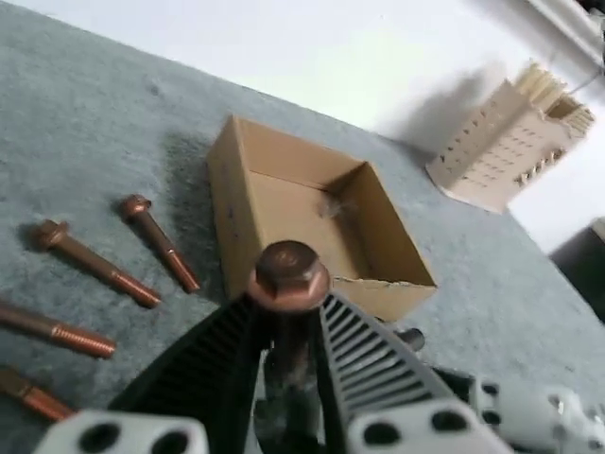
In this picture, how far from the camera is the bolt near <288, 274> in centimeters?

Approximately 11.1 cm

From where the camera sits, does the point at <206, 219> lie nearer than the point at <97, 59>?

Yes

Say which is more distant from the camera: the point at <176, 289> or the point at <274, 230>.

The point at <274, 230>

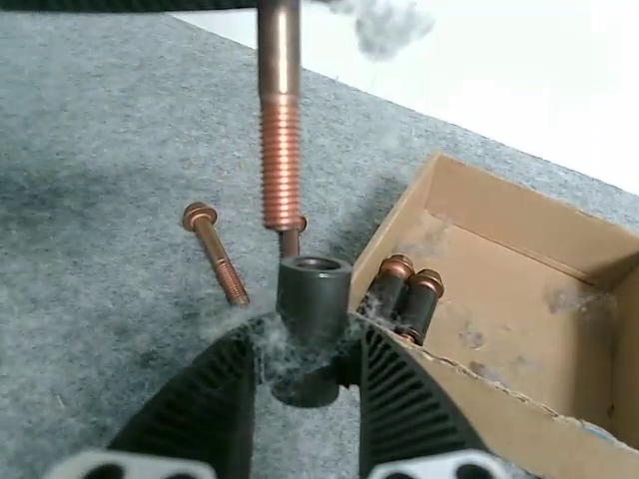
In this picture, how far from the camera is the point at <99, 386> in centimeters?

Approximately 19.7 cm

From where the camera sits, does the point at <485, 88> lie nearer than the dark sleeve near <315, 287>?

No

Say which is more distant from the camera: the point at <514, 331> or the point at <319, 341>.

The point at <514, 331>

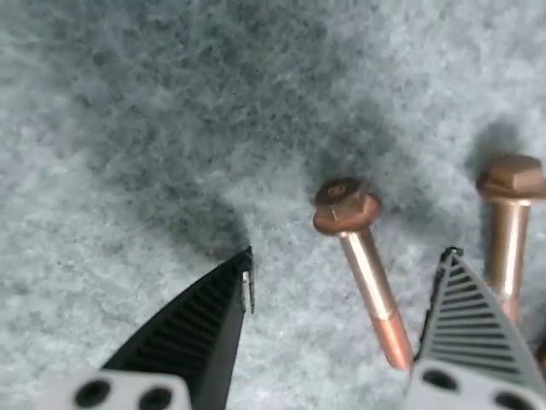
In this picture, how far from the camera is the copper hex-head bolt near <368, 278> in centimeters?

Approximately 12.7 cm

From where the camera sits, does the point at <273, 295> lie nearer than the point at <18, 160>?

No

